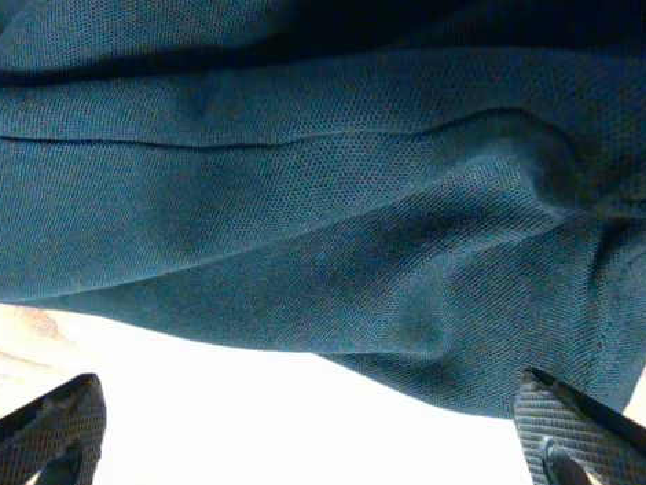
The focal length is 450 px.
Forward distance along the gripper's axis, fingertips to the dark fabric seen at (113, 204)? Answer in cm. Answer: 4.8
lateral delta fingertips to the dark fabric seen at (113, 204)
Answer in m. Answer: 0.055 to the left
